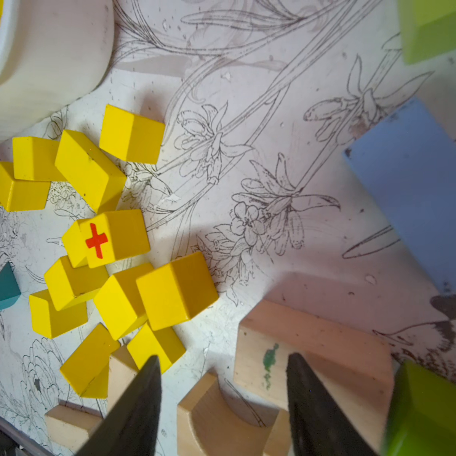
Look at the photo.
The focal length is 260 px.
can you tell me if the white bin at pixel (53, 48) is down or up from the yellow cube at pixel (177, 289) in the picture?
up
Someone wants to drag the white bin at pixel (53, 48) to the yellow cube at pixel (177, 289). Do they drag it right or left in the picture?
right
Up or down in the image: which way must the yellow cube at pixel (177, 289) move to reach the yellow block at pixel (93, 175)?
up
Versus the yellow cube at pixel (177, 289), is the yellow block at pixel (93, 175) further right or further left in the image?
left
